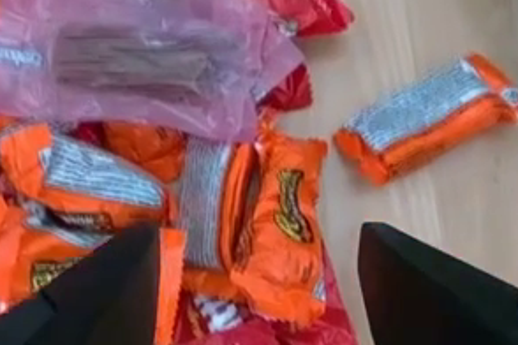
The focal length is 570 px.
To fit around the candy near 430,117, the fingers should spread 3.1 cm.
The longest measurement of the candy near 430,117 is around 7.4 cm.
